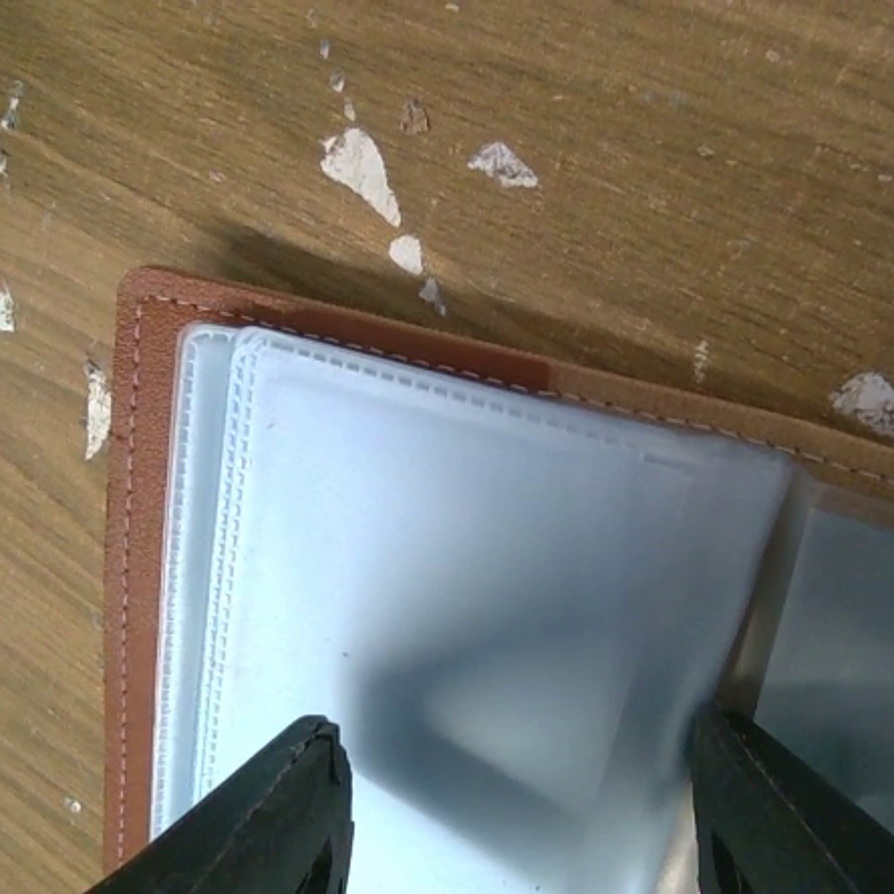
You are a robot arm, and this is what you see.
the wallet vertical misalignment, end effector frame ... Up 2.2 centimetres.
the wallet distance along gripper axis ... 1.0 centimetres.
